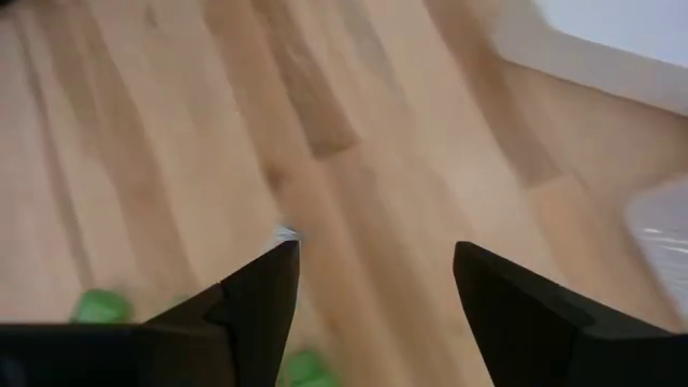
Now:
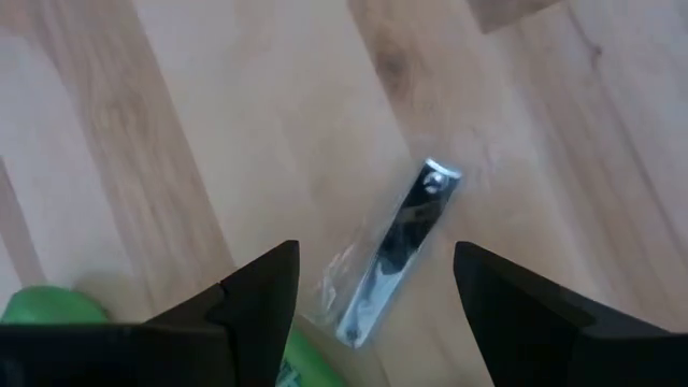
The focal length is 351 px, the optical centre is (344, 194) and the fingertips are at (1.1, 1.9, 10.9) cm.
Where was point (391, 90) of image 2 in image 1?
[273, 190]
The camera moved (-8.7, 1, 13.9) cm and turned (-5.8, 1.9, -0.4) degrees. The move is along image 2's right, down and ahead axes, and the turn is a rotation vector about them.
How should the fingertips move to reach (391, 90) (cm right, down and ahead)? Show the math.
Match in image 1: (273, 190)
Lens distortion: small
Without the rotation = (273, 190) rotated by (5.8, -1.9, 0.4) degrees = (260, 154)
Parallax in x = 260 − 391 = -131 px
Pixels from centre = 260 − 344 = -84 px
Depth = (focal length × move right − pixels from centre × move ahead) / parallax = (351 × (-8.7) − (-84) × 13.9) / (-131) = (-3053.7 − (-1167.6)) / (-131) = -1886.1 / (-131) = 14.4 cm
Right of the camera = (x − centre x) × depth / focal length = (391 − 344) × 14.4 / 351 = 1.9 cm
Down from the camera = (y − centre y) × depth / focal length = (90 − 194) × 14.4 / 351 = -4.3 cm
From the fingertips = (right, down, depth) − fingertips = (1.9, -4.3, 14.4) − (1.1, 1.9, 10.9) = (0.8, -6.2, 3.5) cm
Between the fingers? no
